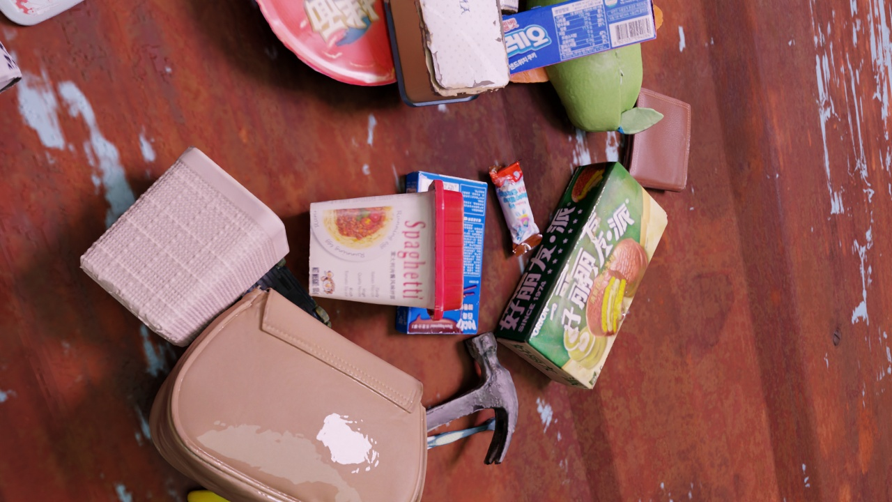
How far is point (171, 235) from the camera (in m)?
0.423
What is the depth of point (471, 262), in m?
0.629
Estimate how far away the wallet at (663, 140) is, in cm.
82.1
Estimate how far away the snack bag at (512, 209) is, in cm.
69.5
